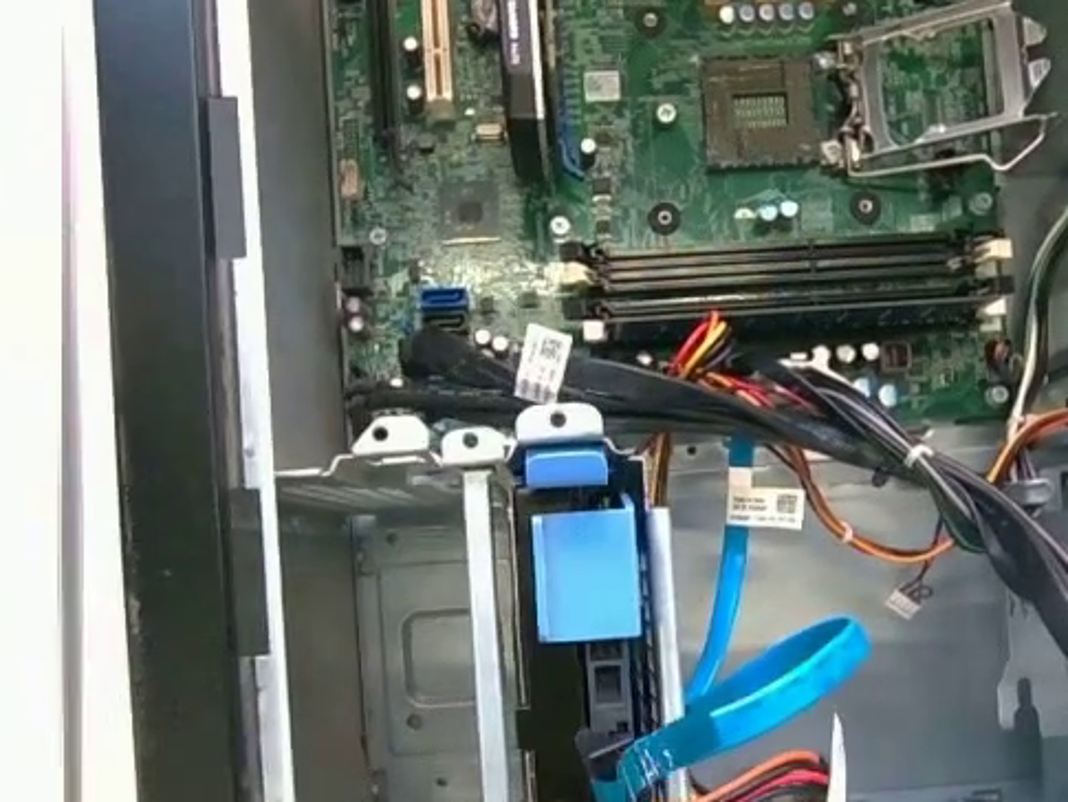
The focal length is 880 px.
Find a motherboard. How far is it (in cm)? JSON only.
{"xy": [597, 166], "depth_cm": 32.1}
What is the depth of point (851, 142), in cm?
31.9
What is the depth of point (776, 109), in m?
0.322
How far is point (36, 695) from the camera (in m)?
0.336
